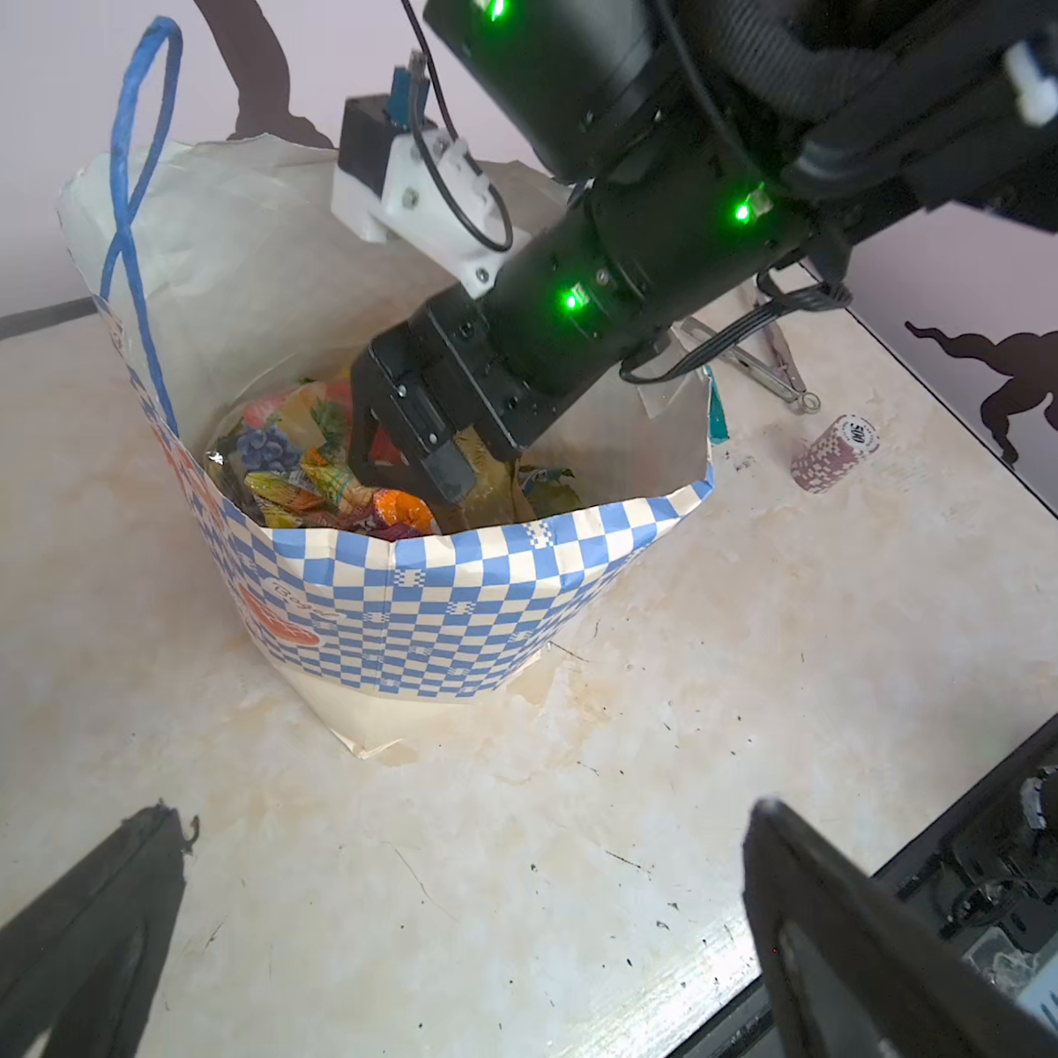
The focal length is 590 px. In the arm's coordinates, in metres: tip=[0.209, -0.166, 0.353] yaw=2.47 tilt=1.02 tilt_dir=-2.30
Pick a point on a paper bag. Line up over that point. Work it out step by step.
Paper bag: pixel (425, 595)
Spot straight below the gripper: (407, 880)
Error right in the image ≈ -0.001 m
Error up in the image ≈ 0.088 m
Image right, in the arm's axes = (cos(yaw), sin(yaw)) = (cos(2.47), sin(2.47)) = (-0.783, 0.622)
Image up, in the arm's axes = (-sin(yaw), cos(yaw)) = (-0.622, -0.783)
Move = error right × image right + error up × image up = -0.001 × (-0.783, 0.622) + 0.088 × (-0.622, -0.783) = (-0.054, -0.070) m
Target = tip + move = (0.209, -0.166) + (-0.054, -0.070) = (0.155, -0.236) m
Distance to move = √((-0.054)² + (-0.070)²) = 0.088 m
Already lined up (within 0.02 m)? 0.088 ≥ 0.02, so no
